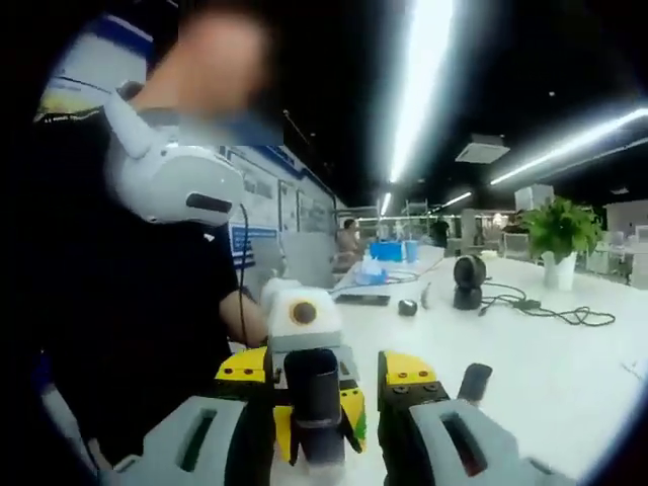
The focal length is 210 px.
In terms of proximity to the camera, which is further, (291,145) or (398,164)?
(398,164)

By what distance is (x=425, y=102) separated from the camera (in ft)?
6.725

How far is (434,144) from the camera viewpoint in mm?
3096

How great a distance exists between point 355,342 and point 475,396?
268 millimetres

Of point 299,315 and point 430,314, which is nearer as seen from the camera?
point 299,315

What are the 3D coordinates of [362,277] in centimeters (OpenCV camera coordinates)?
(11.4, 10.9, 83.1)

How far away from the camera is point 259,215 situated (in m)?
2.224

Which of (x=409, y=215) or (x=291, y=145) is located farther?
(x=409, y=215)

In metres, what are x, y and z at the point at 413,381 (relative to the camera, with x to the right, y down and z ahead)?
(0.032, 0.053, 0.071)

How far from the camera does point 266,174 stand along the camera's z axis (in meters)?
2.365

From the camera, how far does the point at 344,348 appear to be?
8.30 inches

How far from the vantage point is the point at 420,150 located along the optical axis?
3.404 metres

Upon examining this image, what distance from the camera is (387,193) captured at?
5265 millimetres

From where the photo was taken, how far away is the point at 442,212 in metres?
4.930

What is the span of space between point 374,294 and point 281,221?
7.488 ft

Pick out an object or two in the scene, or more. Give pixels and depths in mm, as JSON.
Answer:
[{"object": "bottle", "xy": [316, 400], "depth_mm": 94}]

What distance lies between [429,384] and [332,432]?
0.075 m

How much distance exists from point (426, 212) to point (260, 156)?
4175 millimetres
